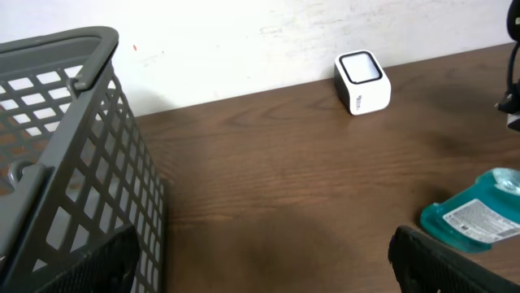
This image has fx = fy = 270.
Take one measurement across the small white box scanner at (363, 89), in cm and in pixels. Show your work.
Real size: about 13.8 cm
Edge pixels: (354, 51), (369, 112)
Size in the image = sqrt((369 - 354)^2 + (112 - 51)^2) = 63 px
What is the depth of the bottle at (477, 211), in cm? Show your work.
Real size: about 7.2 cm
Edge pixels: (466, 189), (492, 242)
Size in the image = sqrt((492 - 466)^2 + (242 - 189)^2) = 59 px
Distance from the camera = focal length * real size / size in the image = 270 * 7.2 / 59 = 32.9 cm
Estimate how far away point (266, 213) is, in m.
0.422
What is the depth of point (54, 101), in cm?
36.2
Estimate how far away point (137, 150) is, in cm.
34.1
